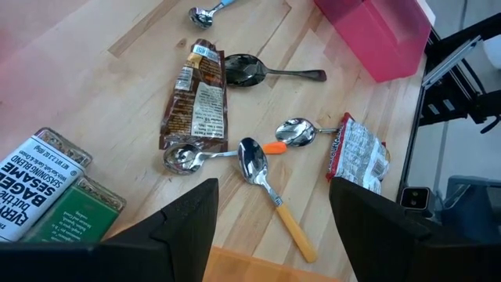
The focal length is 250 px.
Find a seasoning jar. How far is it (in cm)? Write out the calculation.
Pixel: (41, 168)
Endpoints: (5, 159), (51, 204)
Apparent size = sqrt((51 - 5)**2 + (204 - 159)**2) = 64 px
Actual size ~ 4.2 cm
Distance from the camera = focal length * actual size / apparent size = 250 * 4.2 / 64 = 16.4 cm
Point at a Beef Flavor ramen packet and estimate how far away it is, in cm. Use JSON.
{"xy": [358, 163], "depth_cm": 38.7}
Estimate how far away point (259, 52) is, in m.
0.364
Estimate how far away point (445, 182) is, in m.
2.366
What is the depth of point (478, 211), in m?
1.312
